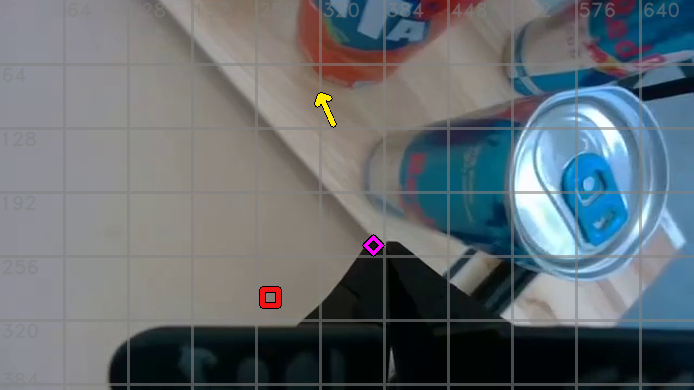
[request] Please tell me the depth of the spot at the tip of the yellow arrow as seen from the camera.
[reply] 20.6 cm
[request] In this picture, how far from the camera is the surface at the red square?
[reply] 22.7 cm
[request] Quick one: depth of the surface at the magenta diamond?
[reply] 10.2 cm
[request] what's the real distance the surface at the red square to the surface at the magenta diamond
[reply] 14.8 cm
